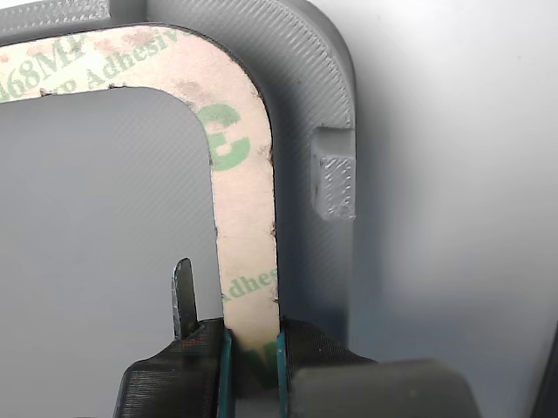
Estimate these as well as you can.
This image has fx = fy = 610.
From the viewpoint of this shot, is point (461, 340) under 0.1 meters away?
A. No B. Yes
A
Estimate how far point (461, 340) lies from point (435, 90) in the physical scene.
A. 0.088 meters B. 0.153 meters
A
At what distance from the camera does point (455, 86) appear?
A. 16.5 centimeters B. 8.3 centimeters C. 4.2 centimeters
A
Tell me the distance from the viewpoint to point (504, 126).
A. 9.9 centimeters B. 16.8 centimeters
B
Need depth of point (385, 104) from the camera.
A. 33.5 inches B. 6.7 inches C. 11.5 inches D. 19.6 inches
B
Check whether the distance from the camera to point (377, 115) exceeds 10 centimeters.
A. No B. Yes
B
